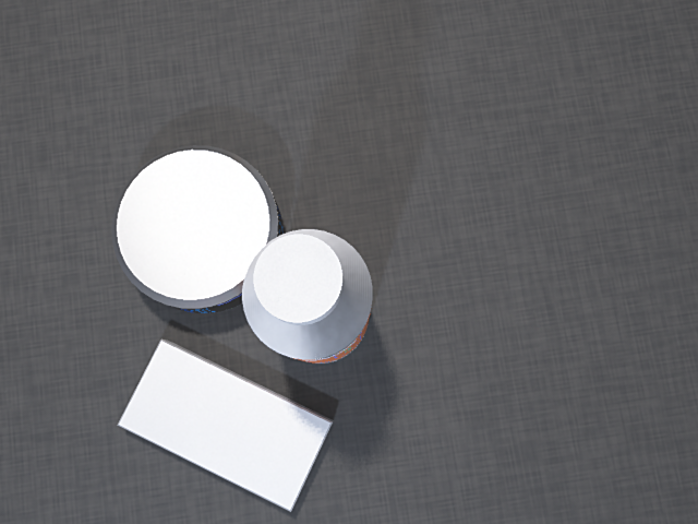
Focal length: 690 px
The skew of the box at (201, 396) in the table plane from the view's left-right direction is 25 degrees.
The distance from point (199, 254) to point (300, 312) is 0.131 metres.
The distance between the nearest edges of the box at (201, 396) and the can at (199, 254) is 0.017 metres.
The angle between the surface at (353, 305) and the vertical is 24 degrees.
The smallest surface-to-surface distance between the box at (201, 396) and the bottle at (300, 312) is 0.021 metres.
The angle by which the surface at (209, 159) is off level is 0 degrees.
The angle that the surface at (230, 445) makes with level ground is 0 degrees.
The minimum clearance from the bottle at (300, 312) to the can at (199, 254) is 0.007 metres.
